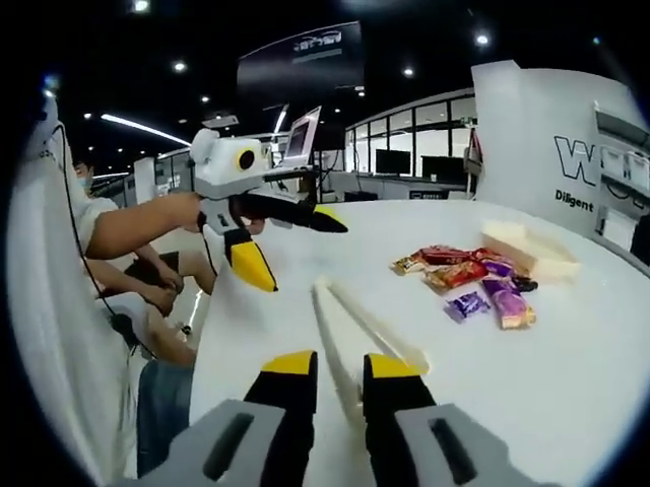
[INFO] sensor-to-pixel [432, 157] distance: 275 centimetres.
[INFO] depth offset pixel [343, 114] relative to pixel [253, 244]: 411 centimetres.
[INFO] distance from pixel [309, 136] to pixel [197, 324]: 133 centimetres.
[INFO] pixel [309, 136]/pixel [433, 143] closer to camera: Pixel [309, 136].
